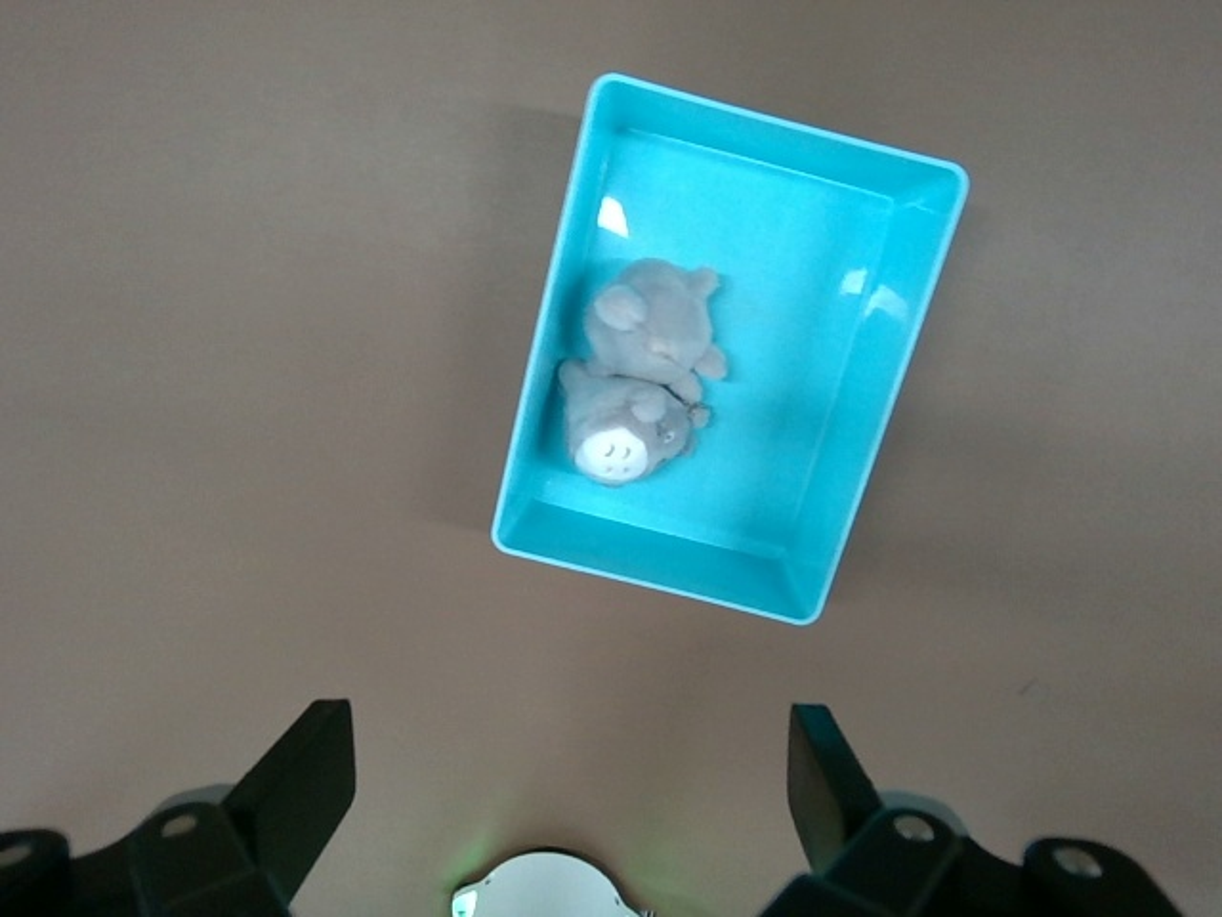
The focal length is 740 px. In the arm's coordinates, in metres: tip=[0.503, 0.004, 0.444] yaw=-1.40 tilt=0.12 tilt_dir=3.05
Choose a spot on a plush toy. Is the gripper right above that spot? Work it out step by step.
Plush toy: at (646, 323)
Going straight down, the gripper lands at: (618, 445)
Gap right in the image ≈ 0.021 m
Gap up in the image ≈ 0.085 m
Image right, in the arm's axes = (cos(yaw), sin(yaw)) = (cos(-1.40), sin(-1.40)) = (0.170, -0.985)
Image up, in the arm's axes = (-sin(yaw), cos(yaw)) = (0.985, 0.170)
Move = gap right · image right + gap up · image up = 0.021 · (0.170, -0.985) + 0.085 · (0.985, 0.170) = (0.087, -0.006) m
Goal = tip + move = (0.503, 0.004) + (0.087, -0.006) = (0.590, -0.002) m
Length of the move = √(0.087² + (-0.006)²) = 0.087 m
Lined up (within 0.02 m)? 0.087 ≥ 0.02, so no
